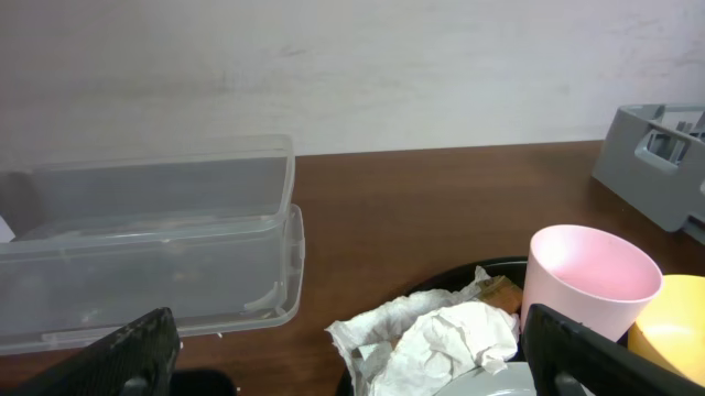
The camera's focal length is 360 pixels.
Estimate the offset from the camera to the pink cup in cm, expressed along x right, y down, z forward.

[18.2, 6.0, 27.0]

